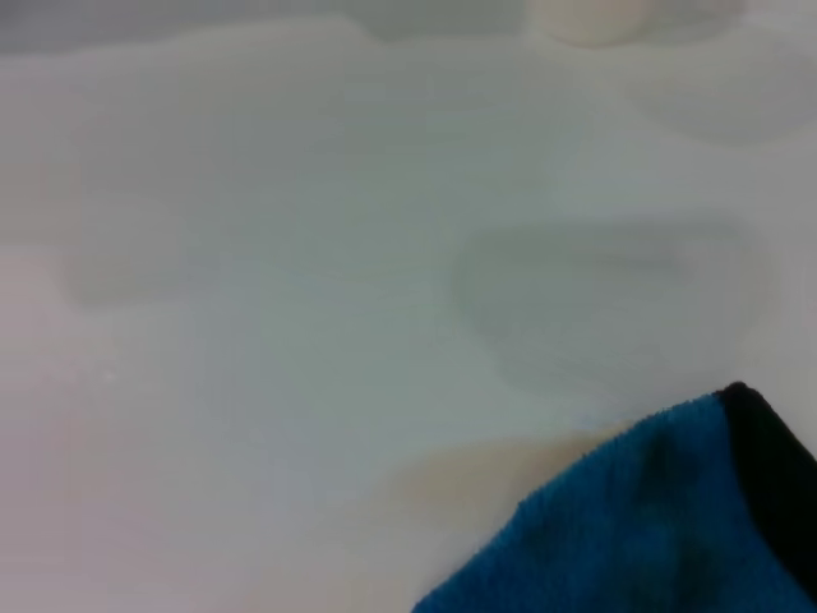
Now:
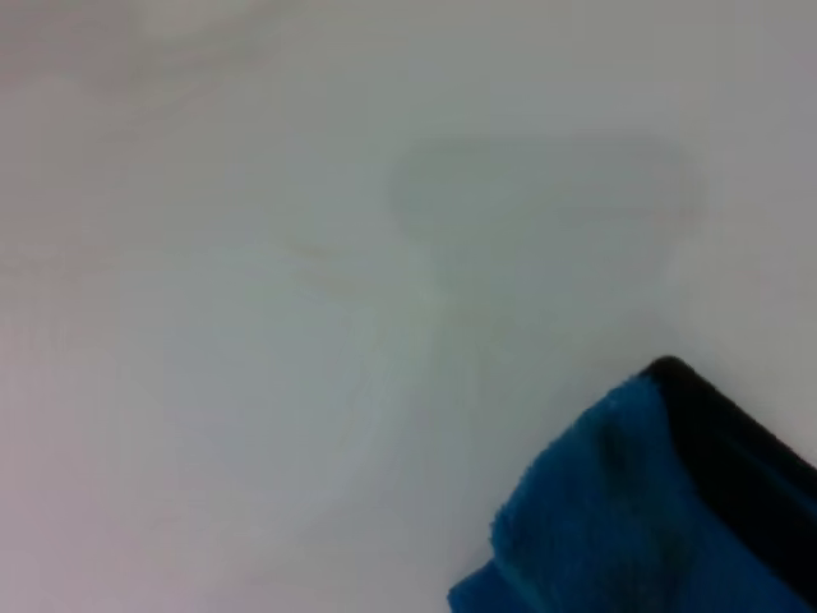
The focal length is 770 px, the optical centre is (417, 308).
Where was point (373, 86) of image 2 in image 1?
out of view
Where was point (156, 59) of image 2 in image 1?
[599, 238]
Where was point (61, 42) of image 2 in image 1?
[488, 177]
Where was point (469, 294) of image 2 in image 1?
out of view
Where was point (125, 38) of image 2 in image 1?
[564, 199]
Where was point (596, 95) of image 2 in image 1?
out of view
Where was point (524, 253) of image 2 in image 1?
out of view
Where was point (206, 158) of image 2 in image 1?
[650, 394]
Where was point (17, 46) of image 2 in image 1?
[434, 162]
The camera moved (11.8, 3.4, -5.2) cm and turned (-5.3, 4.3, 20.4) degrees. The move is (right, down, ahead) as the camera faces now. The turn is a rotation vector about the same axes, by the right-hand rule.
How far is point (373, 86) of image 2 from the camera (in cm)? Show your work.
Match in image 1: out of view, so can't triangulate
Estimated depth ≈ 26.9 cm
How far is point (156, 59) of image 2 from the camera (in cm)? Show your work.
Match in image 1: (599, 238)
Lens distortion: small
Corrected for the turn = (599, 238) rotated by (5.3, -4.3, -20.4) degrees = (494, 119)
Shift in x = 494 − 156 = 338 px
Pixels from centre = 494 − 417 = 77 px
Depth = (focal length × move right − pixels from centre × move ahead) ÷ shift = (770 × 11.8 − 77 × (-5.2)) ÷ 338 = (9086 − (-400.4)) ÷ 338 = 9486.4 ÷ 338 = 28.1 cm
